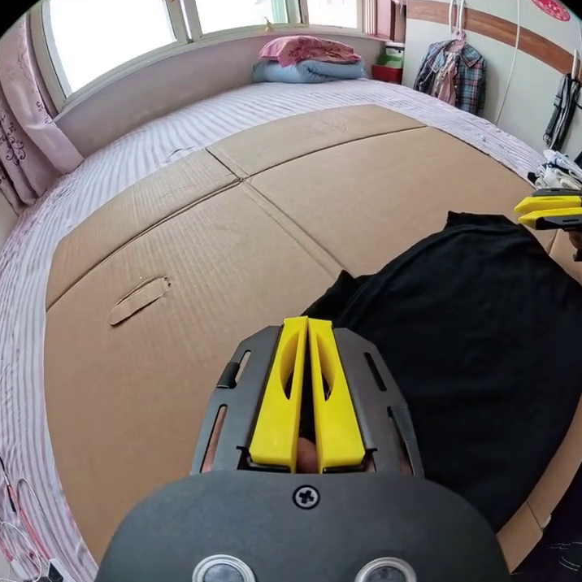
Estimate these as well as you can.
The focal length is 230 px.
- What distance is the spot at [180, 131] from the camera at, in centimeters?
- 120.0cm
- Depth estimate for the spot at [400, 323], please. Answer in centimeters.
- 33.7cm
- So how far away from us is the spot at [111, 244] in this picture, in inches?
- 22.6in
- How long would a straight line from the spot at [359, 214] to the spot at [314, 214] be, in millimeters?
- 105mm
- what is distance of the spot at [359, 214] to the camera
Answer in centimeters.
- 50.6cm
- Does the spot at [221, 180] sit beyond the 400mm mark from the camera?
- yes
